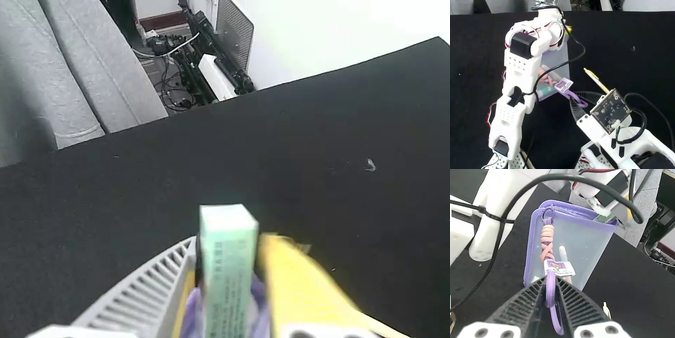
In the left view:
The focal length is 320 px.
From the camera, how far is the small green eraser at column 225, row 271 in cm? -> 11.7 centimeters.
Which one is closer up, the grey sofa at column 63, row 78 or the point at column 393, row 194? -> The point at column 393, row 194.
At what distance from the camera does the point at column 323, row 58 appear in cm? -> 90.4 centimeters.
Work out how far the point at column 158, row 81 is from the grey sofa at column 63, row 78. Measure in cm. -> 109.6 centimeters.
